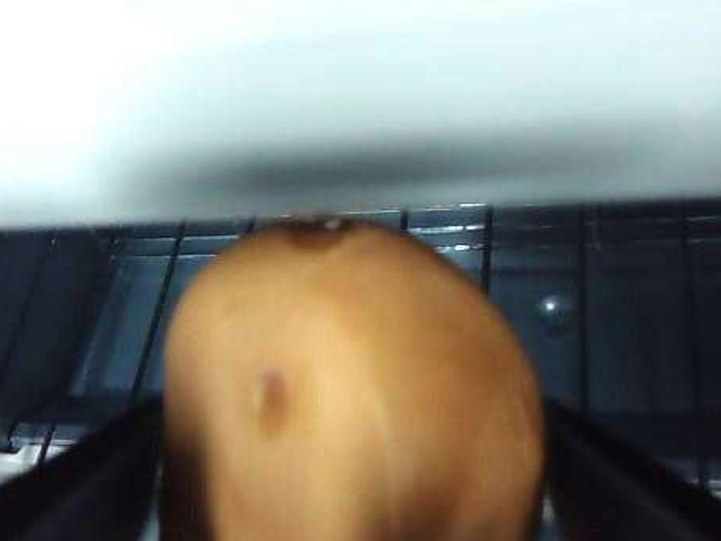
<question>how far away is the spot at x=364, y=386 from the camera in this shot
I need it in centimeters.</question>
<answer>9.8 centimeters from the camera.</answer>
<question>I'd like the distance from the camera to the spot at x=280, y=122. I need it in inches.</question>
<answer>Around 3.4 inches.</answer>
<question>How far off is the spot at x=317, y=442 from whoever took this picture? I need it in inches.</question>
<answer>That's 3.8 inches.</answer>
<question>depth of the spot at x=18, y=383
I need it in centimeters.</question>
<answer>I'd estimate 23.3 centimeters.</answer>
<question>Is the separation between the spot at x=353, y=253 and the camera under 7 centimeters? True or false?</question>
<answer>false</answer>
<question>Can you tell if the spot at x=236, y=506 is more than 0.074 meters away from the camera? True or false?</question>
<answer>true</answer>
